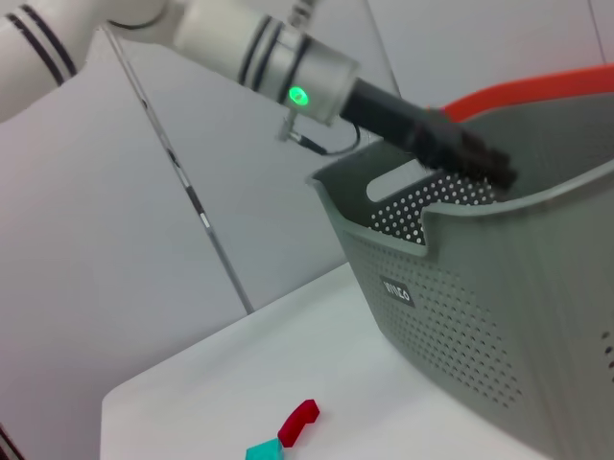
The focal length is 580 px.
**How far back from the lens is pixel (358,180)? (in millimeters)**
~645 millimeters

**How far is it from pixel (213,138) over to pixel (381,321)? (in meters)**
~0.395 meters

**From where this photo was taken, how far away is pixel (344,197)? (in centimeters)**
~63.9 centimeters

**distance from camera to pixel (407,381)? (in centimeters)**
~55.8 centimeters

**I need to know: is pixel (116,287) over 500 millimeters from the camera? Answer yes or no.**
yes

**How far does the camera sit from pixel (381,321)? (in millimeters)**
~614 millimeters

